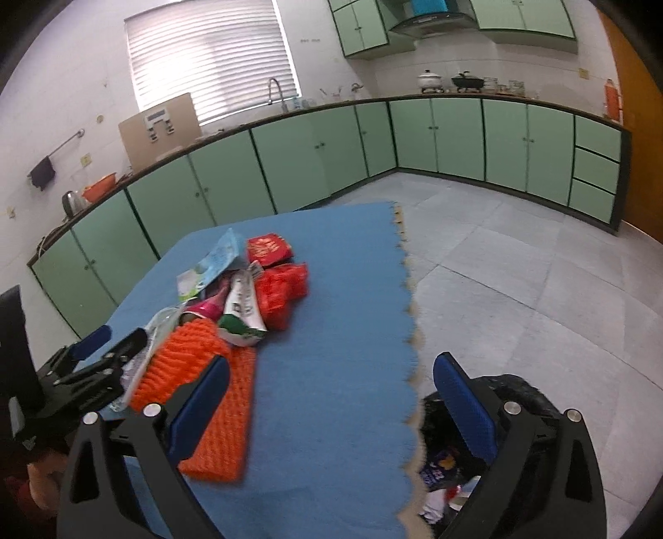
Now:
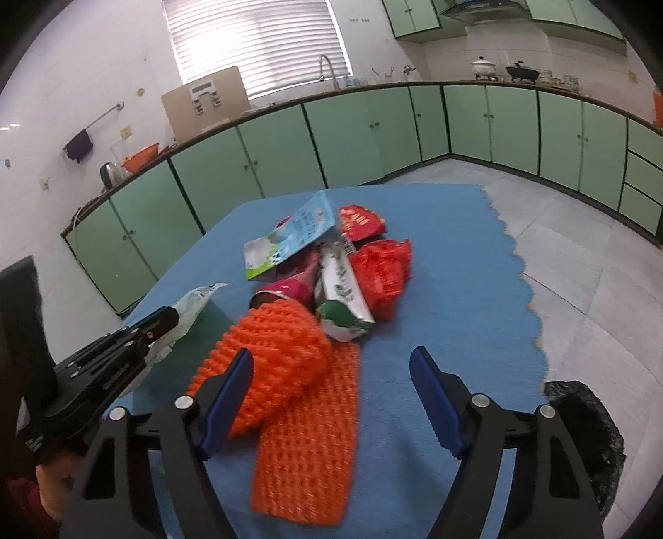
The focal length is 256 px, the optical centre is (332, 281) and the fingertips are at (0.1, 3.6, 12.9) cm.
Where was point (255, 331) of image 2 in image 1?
[180, 343]
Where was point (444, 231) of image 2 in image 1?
[344, 250]
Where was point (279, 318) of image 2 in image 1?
[196, 333]
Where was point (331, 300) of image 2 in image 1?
[227, 314]
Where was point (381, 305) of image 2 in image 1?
[273, 317]
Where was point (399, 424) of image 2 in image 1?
[284, 410]
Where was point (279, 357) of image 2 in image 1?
[195, 360]
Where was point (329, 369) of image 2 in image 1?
[229, 367]
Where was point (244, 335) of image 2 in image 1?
[173, 346]
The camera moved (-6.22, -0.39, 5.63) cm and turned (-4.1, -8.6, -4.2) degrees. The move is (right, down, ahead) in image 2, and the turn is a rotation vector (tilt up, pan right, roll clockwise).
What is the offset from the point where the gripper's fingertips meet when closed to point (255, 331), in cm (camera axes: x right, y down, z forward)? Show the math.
Match in image 1: (180, 343)
Lens distortion: too large to triangulate
Depth by eye ≈ 16.7 cm
Right of the camera ≈ -5.3 cm
Down from the camera ≈ 3.4 cm
Offset = (right, down, depth) - fingertips = (-5.3, 3.4, 16.7) - (0.1, 3.6, 12.9) = (-5.4, -0.2, 3.8) cm
Would closing now pinch that exact spot? no
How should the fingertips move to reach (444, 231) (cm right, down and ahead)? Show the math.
Match in image 1: (344, 250)
Lens distortion: too large to triangulate
Depth by eye ≈ 28.9 cm
Right of the camera ≈ 13.8 cm
Down from the camera ≈ -6.3 cm
Offset = (right, down, depth) - fingertips = (13.8, -6.3, 28.9) - (0.1, 3.6, 12.9) = (13.7, -9.9, 16.0) cm
Would closing now pinch that exact spot? no
